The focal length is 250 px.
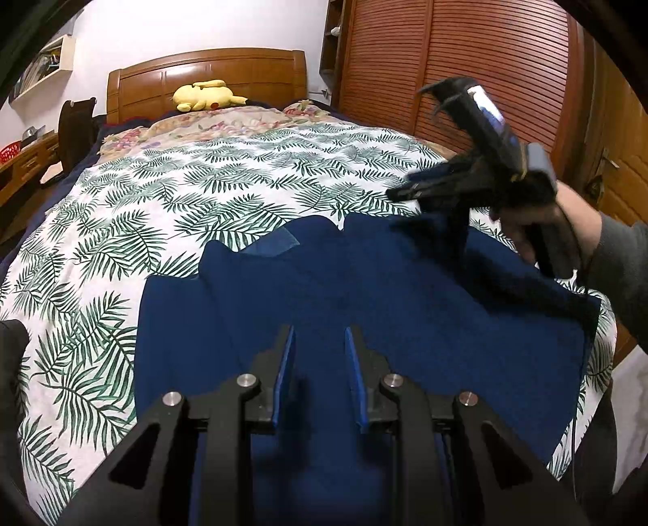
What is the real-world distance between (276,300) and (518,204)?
218mm

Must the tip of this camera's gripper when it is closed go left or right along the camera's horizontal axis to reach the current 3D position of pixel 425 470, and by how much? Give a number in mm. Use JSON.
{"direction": "right", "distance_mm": 26}

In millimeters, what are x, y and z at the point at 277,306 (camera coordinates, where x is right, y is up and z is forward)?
(-37, -32, 205)

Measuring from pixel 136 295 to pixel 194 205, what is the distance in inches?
8.66

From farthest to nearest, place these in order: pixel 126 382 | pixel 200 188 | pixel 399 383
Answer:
1. pixel 200 188
2. pixel 126 382
3. pixel 399 383

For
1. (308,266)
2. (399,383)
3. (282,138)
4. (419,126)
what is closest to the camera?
(399,383)

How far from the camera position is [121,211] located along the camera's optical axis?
34.5 cm

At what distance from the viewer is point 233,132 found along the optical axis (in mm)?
932

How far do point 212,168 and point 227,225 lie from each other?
0.29m

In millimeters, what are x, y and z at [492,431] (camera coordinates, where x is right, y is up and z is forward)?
(53, -51, 51)

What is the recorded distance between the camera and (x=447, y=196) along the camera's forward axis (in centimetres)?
18.0

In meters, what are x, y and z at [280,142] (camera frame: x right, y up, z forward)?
(-0.133, 0.410, 0.727)

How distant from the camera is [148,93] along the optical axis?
1.00 metres

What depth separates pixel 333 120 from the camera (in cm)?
118.0

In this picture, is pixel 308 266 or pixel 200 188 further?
pixel 200 188

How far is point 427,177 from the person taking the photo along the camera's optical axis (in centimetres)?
24.4

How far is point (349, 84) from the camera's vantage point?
4.192ft

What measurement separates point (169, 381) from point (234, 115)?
136.4 cm

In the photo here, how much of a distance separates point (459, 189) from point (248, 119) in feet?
4.17

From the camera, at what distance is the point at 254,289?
21.5 centimetres

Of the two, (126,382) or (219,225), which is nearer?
(126,382)

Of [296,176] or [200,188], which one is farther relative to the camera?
[296,176]

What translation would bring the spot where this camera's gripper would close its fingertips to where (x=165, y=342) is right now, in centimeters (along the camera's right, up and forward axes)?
(-12.4, -2.4, 3.5)

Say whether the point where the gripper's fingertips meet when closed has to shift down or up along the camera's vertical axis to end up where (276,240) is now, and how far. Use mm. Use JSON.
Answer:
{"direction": "up", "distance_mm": 66}

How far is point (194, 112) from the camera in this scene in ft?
3.60

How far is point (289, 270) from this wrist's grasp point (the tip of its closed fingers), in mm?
117

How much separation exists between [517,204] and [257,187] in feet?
1.41
